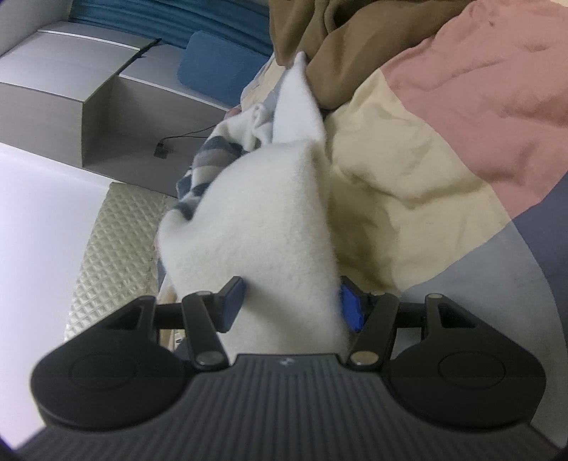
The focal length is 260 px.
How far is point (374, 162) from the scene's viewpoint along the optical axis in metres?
0.191

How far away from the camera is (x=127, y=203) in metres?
1.302

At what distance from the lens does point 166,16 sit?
1529mm

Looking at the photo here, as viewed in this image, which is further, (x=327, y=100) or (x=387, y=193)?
(x=327, y=100)

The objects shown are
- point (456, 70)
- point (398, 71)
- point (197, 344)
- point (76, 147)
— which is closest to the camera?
point (197, 344)

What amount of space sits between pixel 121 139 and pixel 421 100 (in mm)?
1966

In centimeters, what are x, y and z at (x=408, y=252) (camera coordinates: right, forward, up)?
(7.8, 15.6, -2.1)

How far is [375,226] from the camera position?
0.617 ft

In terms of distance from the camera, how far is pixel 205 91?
1.424 metres

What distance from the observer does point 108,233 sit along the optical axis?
113.8 cm

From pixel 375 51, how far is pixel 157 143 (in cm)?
183.0

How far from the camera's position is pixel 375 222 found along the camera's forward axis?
18.8cm

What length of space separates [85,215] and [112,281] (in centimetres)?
54.7

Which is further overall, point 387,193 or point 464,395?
point 387,193

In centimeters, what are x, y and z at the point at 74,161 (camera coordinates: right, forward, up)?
(-133.3, 121.5, 37.3)

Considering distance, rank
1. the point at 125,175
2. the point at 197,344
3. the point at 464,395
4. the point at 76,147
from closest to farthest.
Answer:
the point at 464,395 → the point at 197,344 → the point at 76,147 → the point at 125,175

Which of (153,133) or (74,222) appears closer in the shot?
(74,222)

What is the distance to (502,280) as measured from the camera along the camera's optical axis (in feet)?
0.302

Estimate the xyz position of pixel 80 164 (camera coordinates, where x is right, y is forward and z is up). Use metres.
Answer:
(-1.301, 1.244, 0.356)

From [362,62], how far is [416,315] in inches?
9.38

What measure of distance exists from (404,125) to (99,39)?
2.347 metres

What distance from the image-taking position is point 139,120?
4.917ft

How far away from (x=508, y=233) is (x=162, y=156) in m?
1.930
